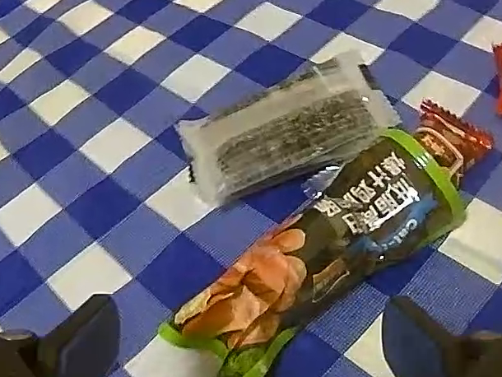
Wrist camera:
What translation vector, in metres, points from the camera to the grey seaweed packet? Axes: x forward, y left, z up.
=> (0.250, -0.014, 0.012)
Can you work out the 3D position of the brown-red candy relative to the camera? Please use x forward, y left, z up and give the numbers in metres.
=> (0.235, -0.079, 0.007)
